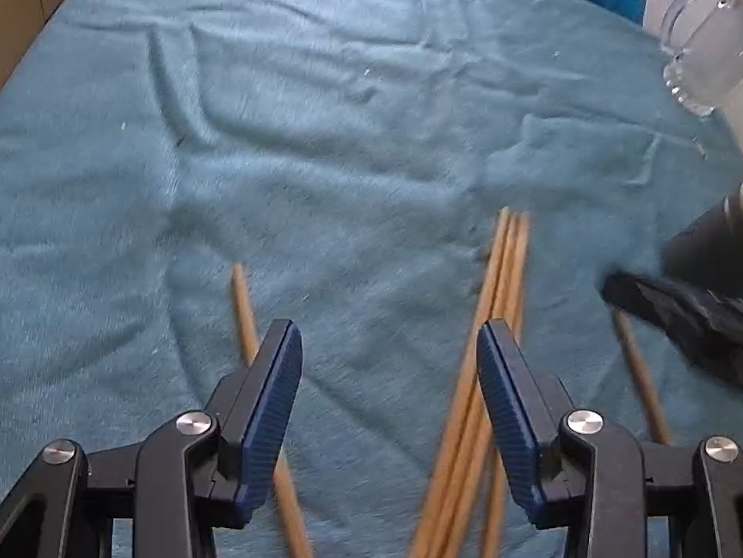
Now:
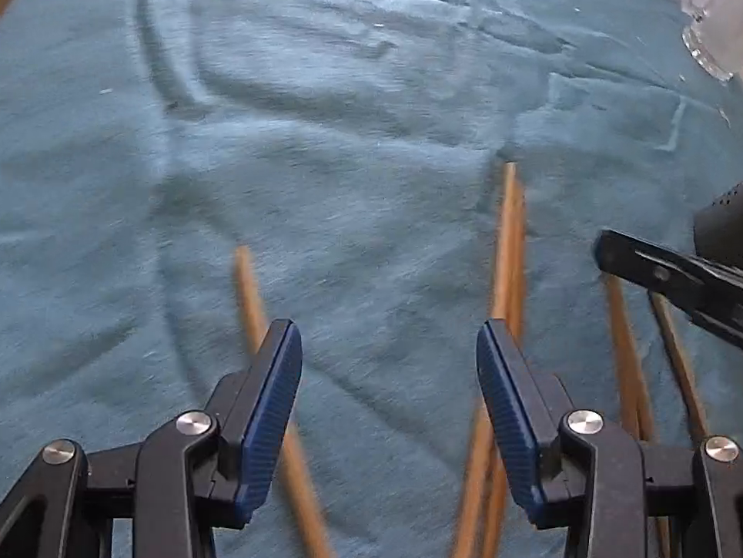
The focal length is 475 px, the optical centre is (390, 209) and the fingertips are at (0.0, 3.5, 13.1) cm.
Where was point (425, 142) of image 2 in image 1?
[403, 178]
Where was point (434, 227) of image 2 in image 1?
[407, 253]
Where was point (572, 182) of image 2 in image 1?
[538, 215]
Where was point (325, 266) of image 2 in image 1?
[308, 283]
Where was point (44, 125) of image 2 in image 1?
[65, 153]
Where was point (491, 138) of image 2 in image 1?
[464, 175]
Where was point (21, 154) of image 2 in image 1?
[45, 177]
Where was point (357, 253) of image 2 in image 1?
[338, 273]
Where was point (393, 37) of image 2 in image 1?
[379, 83]
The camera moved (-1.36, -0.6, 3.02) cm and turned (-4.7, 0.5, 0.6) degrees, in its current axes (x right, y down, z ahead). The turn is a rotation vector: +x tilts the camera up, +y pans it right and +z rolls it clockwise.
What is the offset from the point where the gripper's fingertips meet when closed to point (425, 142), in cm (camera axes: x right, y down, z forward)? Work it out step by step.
Match in image 1: (403, 178)
Lens distortion: small
With the camera's turn undone = (403, 178) rotated by (4.7, -0.5, -0.6) degrees = (398, 138)
Disparity in x = 398 − 425 = -27 px
Pixels from centre = 398 − 390 = 8 px
Depth = (focal length × move right − pixels from centre × move ahead) / disparity = (475 × (-1.36) − 8 × 3.02) / (-27) = (-646 − 24.16) / (-27) = -670.16 / (-27) = 24.8 cm
Right of the camera = (x − centre x) × depth / focal length = (425 − 390) × 24.8 / 475 = 1.8 cm
Down from the camera = (y − centre y) × depth / focal length = (142 − 209) × 24.8 / 475 = -3.5 cm
From the fingertips = (right, down, depth) − fingertips = (1.8, -3.5, 24.8) − (0.0, 3.5, 13.1) = (1.8, -7.0, 11.7) cm
Between the fingers? no
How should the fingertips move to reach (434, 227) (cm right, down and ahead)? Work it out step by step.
Match in image 1: (407, 253)
Lens distortion: small
With the camera's turn undone = (407, 253) rotated by (4.7, -0.5, -0.6) degrees = (403, 214)
Disparity in x = 403 − 434 = -31 px
Pixels from centre = 403 − 390 = 13 px
Depth = (focal length × move right − pixels from centre × move ahead) / disparity = (475 × (-1.36) − 13 × 3.02) / (-31) = (-646 − 39.26) / (-31) = -685.26 / (-31) = 22.1 cm
Right of the camera = (x − centre x) × depth / focal length = (434 − 390) × 22.1 / 475 = 2.0 cm
Down from the camera = (y − centre y) × depth / focal length = (227 − 209) × 22.1 / 475 = 0.8 cm
From the fingertips = (right, down, depth) − fingertips = (2.0, 0.8, 22.1) − (0.0, 3.5, 13.1) = (2.0, -2.7, 9.0) cm
Between the fingers? no
